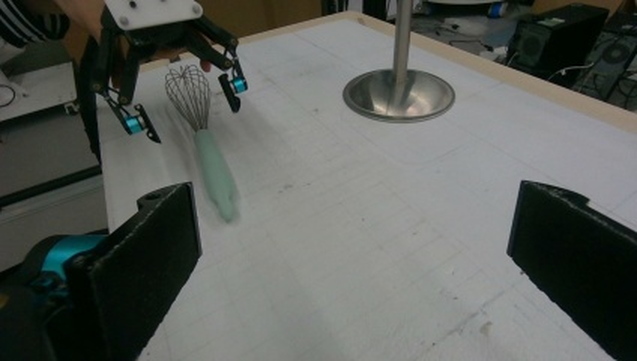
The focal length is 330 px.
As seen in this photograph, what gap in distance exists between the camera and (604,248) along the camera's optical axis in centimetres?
6.3

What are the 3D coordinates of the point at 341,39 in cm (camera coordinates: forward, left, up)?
(60.7, -4.4, 26.1)

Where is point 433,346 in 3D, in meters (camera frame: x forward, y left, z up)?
(0.202, -0.072, -0.104)

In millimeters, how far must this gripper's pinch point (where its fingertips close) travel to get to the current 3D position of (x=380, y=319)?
140

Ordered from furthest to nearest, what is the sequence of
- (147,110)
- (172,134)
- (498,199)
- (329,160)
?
(147,110)
(172,134)
(329,160)
(498,199)

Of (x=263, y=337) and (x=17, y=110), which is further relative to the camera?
(x=17, y=110)

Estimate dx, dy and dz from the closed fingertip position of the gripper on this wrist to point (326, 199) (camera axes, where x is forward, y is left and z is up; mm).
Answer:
(192, 1, -11)

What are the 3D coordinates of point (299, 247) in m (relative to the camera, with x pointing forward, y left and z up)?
(0.266, 0.015, -0.055)

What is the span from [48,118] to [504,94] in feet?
7.702

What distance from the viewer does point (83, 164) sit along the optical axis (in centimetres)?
151.6

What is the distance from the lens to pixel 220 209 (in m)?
0.292

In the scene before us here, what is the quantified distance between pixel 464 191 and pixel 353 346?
0.565 feet

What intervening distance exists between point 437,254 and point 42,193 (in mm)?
1709

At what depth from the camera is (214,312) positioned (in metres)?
0.230

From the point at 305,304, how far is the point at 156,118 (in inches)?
13.56

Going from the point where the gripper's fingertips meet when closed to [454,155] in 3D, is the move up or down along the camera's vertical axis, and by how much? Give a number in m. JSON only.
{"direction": "up", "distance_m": 0.032}

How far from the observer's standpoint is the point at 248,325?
0.221 metres

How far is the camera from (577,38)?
1.411 metres

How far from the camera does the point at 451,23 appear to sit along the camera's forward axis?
7.816 feet

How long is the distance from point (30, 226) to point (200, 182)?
135.8cm

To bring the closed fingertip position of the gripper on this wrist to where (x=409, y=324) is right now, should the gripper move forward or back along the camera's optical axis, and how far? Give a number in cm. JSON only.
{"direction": "forward", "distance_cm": 10.1}

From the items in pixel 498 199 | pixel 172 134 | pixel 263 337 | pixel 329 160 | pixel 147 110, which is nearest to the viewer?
pixel 263 337

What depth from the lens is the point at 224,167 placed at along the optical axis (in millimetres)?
330

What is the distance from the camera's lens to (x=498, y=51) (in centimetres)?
192.2

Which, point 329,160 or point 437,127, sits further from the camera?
point 437,127

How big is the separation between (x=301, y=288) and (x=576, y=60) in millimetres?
1846

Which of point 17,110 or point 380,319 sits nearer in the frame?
point 380,319
